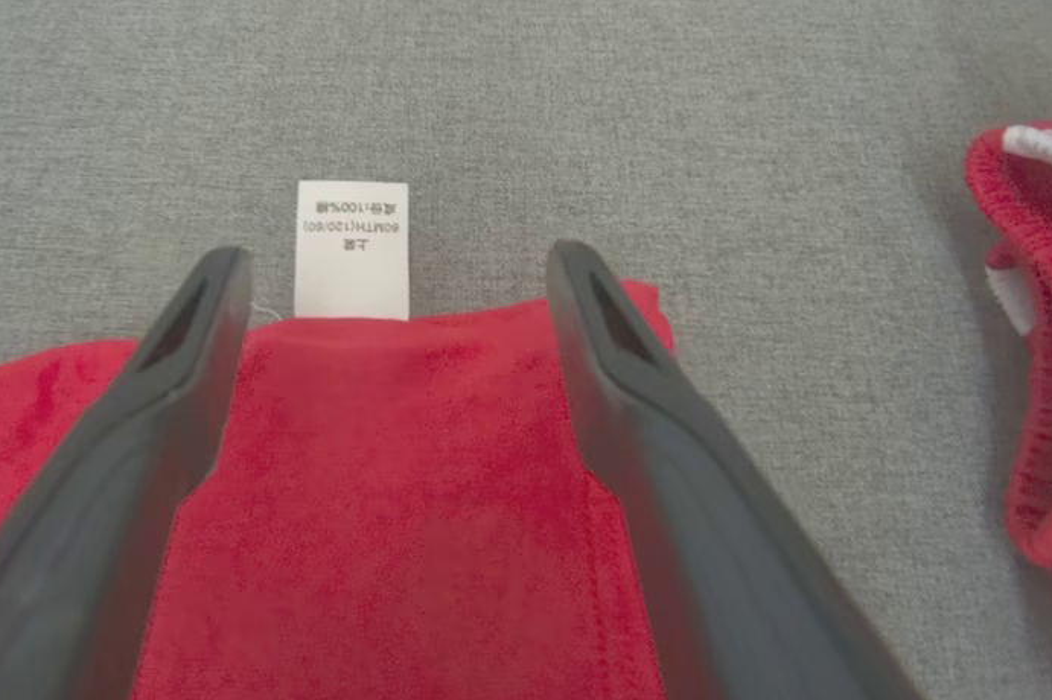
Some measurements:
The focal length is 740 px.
Relative to the camera, the care tag sits at a depth of eighteen centimetres.
Edge to edge, the care tag spans three centimetres.
